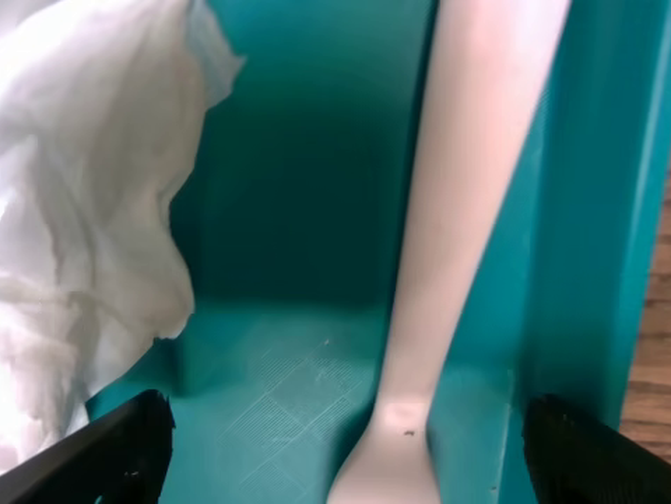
The smooth white plastic fork near column 495, row 34, as compared with the teal plastic tray near column 287, row 224, is found further to the right in the image.
In image terms, the vertical direction the teal plastic tray near column 287, row 224 must move to reach the smooth white plastic fork near column 495, row 34 is up.
